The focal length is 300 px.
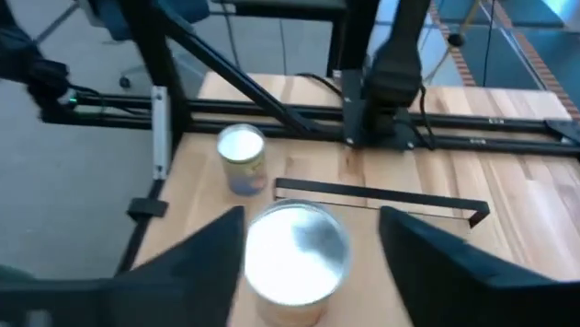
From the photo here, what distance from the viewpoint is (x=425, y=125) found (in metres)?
0.57

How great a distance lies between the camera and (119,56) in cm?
208.0

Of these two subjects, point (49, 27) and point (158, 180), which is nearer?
point (158, 180)

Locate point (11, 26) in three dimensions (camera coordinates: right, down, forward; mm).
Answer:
(-421, -207, 449)

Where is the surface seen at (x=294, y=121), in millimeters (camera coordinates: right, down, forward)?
(8, -74, 526)

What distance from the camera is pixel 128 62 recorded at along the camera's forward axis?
204.1cm

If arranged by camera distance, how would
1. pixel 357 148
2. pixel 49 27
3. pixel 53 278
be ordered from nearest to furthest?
1. pixel 357 148
2. pixel 53 278
3. pixel 49 27

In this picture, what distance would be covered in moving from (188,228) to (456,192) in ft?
1.44

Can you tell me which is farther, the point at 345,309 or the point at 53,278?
the point at 53,278

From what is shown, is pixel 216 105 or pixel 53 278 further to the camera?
pixel 53 278

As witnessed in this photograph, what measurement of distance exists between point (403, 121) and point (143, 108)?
0.51 meters

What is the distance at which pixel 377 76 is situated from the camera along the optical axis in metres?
0.44

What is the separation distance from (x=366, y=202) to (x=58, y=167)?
1743 mm

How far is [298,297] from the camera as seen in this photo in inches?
6.90

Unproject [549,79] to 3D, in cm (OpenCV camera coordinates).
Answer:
(176.0, -56.8, 201.9)

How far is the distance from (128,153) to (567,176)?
5.597 feet

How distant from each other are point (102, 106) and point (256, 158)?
38.5 centimetres

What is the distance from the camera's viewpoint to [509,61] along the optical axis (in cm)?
214.9

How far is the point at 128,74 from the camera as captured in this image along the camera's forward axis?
6.416ft

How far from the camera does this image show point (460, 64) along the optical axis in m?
2.12

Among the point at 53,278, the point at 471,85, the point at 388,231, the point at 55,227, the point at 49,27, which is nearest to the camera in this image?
the point at 388,231

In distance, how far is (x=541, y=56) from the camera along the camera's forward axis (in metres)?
2.19

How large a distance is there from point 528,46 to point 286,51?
185.6 cm
